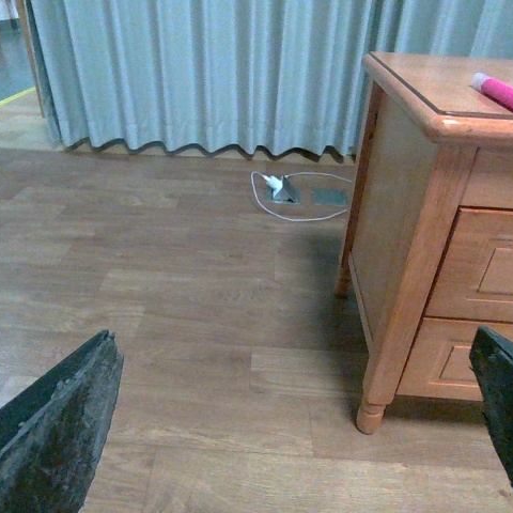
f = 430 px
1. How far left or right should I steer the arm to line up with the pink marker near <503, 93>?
right 24.6 centimeters
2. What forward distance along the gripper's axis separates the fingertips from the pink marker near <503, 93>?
37.0 centimeters
